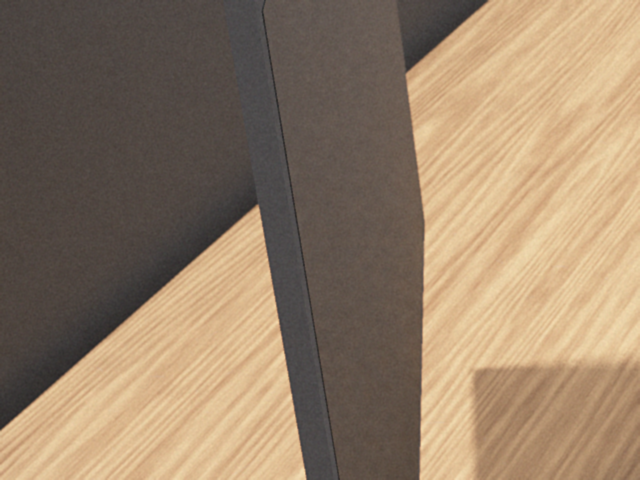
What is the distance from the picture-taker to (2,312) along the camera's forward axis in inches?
46.69

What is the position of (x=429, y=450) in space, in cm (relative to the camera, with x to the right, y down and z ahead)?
(6.4, 12.2, 106.8)

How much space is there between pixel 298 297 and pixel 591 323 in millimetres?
692

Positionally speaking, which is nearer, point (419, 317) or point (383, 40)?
point (383, 40)

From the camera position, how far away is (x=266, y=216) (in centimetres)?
49.4

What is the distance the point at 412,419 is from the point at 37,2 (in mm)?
473

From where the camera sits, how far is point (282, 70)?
1.653ft

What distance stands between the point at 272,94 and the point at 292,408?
664mm

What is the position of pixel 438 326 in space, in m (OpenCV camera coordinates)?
(0.077, 0.056, 1.196)

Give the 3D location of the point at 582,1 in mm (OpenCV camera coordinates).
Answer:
(243, -220, 1700)

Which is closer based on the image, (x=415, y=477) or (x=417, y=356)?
(x=415, y=477)

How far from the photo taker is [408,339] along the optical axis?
2.843 ft

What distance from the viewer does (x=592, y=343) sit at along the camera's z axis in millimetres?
1149

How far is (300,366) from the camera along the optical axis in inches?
20.26

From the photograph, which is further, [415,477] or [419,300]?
[419,300]

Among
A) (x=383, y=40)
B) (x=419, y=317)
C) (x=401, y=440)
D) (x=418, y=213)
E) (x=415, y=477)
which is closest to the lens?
(x=401, y=440)

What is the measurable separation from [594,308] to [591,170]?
210 millimetres

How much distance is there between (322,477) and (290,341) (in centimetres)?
4.6

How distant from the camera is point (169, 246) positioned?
4.424 feet

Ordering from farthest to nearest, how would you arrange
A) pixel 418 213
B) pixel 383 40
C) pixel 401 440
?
pixel 418 213, pixel 383 40, pixel 401 440

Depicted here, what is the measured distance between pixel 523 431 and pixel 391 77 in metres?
0.255

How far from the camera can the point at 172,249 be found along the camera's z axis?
135.2cm

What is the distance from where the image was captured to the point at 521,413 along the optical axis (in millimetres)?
1089
